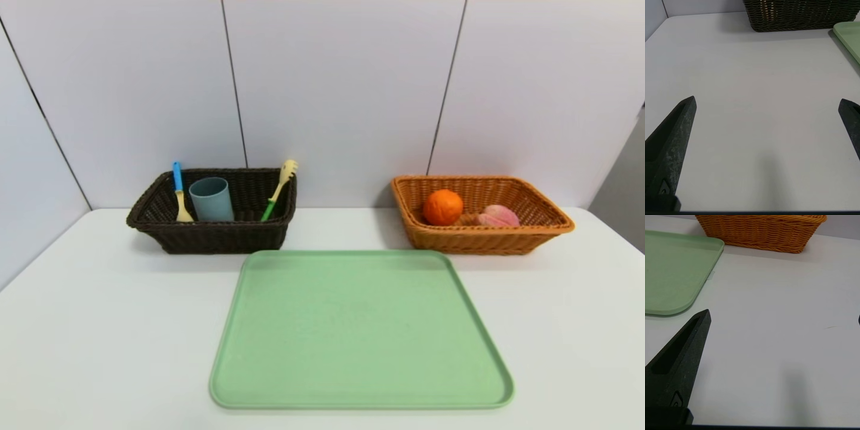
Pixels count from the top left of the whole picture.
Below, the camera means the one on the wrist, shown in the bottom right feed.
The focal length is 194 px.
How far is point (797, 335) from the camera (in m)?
0.25
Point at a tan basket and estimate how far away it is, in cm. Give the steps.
Position in the image: (763, 231)
Edge pixels: (706, 234), (813, 234)
Size in the image = 813 - 706 = 107 px
True size: about 23.6 cm
Depth = focal length * true size / size in the image = 194 * 23.6 / 107 = 42.8 cm
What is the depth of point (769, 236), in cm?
41.5
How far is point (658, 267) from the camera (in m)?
0.34
